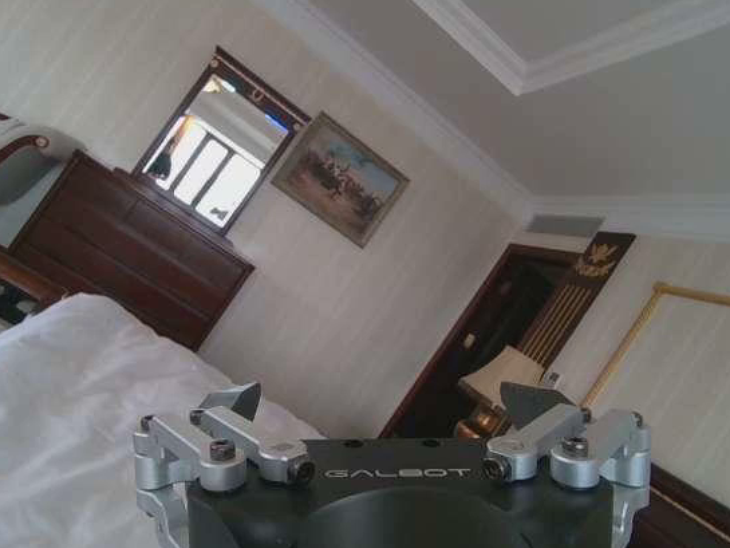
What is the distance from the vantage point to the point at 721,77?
195.0cm

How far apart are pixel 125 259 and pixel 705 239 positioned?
299.3cm

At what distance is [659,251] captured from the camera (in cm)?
276.9

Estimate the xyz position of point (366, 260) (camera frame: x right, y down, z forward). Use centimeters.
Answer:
(0.6, -9.6, 377.0)

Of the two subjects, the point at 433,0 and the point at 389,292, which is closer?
the point at 433,0

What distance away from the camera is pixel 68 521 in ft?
2.115

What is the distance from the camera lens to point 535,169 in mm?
3599

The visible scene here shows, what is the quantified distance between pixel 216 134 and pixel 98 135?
0.702 metres

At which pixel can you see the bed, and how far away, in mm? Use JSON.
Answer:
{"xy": [30, 413], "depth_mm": 798}

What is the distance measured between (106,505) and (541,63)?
2.720 meters

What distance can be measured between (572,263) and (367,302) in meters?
1.395

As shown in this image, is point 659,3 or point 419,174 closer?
point 659,3

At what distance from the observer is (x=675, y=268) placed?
8.580 ft

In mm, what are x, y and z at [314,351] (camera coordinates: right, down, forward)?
(-364, 550, 3747)

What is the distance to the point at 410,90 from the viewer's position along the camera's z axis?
143.05 inches

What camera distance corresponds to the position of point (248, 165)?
3.423 m

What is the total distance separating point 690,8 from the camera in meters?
1.866

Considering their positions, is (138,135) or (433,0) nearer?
(433,0)
